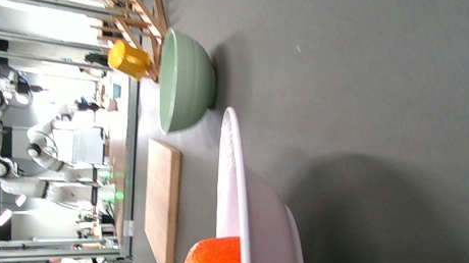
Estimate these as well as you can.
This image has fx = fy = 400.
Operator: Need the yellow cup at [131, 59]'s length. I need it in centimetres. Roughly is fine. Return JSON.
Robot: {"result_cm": 9}
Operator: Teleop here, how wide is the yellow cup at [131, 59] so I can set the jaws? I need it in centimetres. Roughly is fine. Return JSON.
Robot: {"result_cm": 6}
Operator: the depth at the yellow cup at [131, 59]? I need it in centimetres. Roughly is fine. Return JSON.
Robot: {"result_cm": 89}
